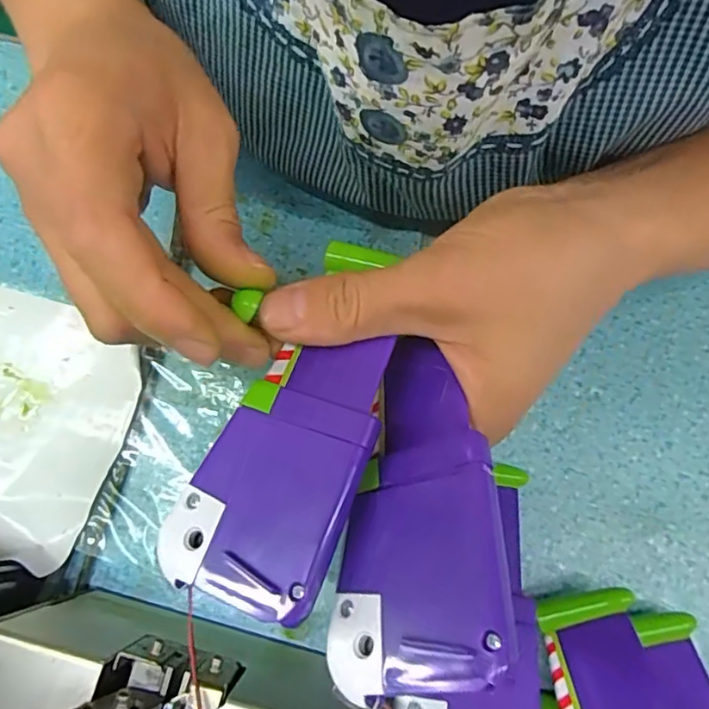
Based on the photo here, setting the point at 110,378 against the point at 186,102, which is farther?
the point at 110,378

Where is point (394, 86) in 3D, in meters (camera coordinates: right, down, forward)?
(0.011, -0.076, 0.164)

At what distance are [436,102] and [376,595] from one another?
0.455 ft

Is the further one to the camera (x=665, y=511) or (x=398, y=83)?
(x=665, y=511)

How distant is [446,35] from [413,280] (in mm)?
62

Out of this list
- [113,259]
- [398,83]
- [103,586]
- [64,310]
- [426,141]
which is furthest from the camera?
[64,310]

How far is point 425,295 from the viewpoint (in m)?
0.166

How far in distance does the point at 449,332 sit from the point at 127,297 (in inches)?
3.43

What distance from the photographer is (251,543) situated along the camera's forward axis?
0.164 meters

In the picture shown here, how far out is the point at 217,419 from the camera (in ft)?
0.876

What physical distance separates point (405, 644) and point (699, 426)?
0.189m

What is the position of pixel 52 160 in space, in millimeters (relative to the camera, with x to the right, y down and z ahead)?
(-77, -49, 145)

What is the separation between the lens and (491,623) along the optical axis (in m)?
0.140

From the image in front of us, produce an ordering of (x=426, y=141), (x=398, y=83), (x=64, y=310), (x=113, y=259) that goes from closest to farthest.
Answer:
(x=113, y=259) < (x=398, y=83) < (x=426, y=141) < (x=64, y=310)

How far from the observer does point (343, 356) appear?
184 mm

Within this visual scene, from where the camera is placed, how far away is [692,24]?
170 mm

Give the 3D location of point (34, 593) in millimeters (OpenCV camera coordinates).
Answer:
(-129, 96, 231)

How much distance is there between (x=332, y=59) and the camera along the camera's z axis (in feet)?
0.573

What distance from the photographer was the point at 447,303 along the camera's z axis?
0.164m

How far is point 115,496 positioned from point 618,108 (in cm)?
25.3

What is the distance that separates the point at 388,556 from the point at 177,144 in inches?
5.45

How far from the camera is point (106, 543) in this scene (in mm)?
251

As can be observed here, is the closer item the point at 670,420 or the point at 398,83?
the point at 398,83
